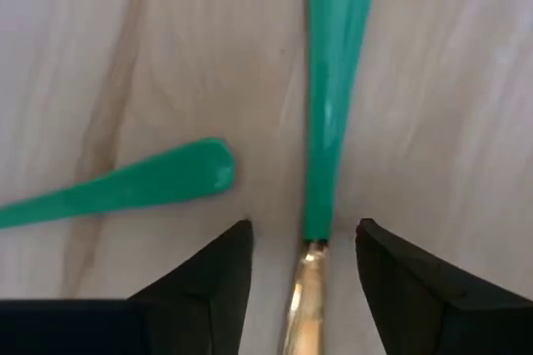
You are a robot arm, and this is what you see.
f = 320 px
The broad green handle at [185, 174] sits 44 mm from the gripper's fingertips.
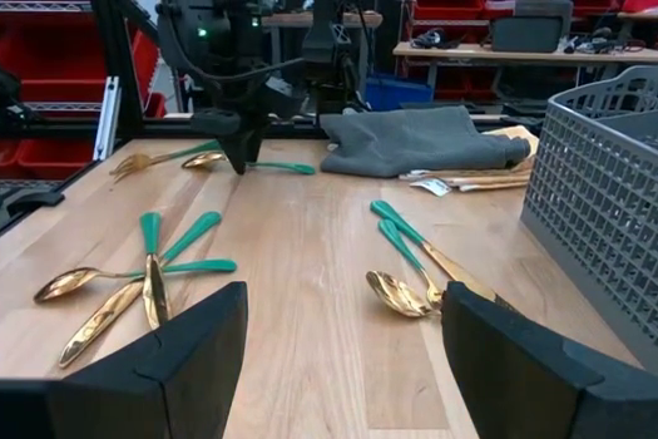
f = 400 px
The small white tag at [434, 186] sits 447 mm from the gripper's fingertips.
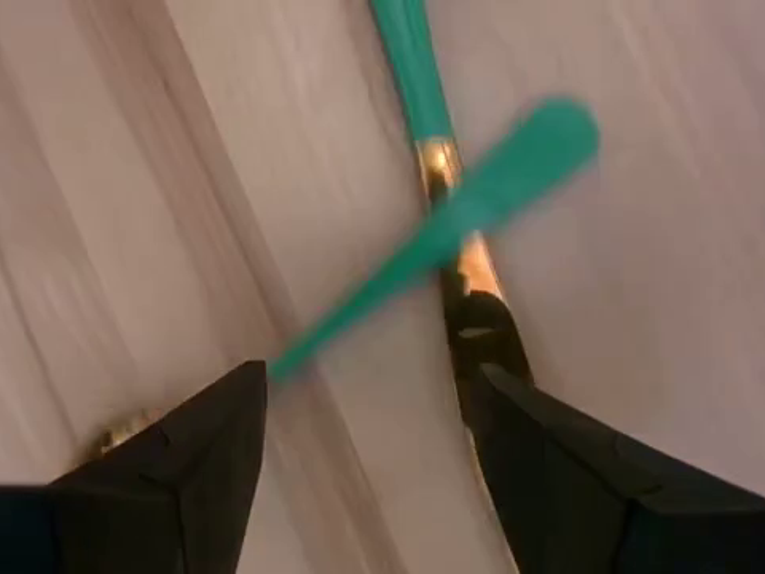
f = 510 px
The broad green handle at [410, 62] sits 76 mm from the gripper's fingertips.
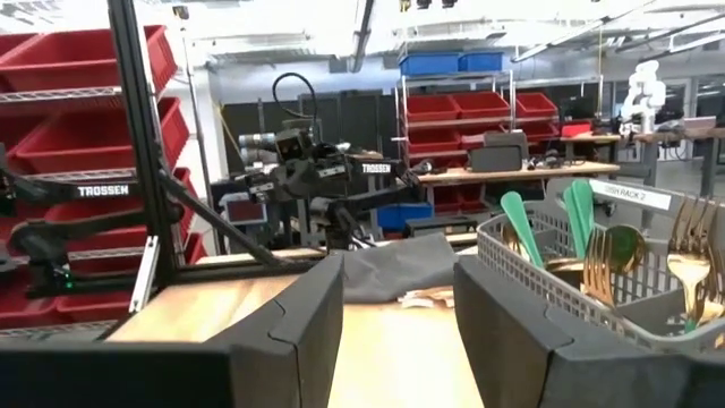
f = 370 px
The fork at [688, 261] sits 299 mm from the gripper's fingertips.
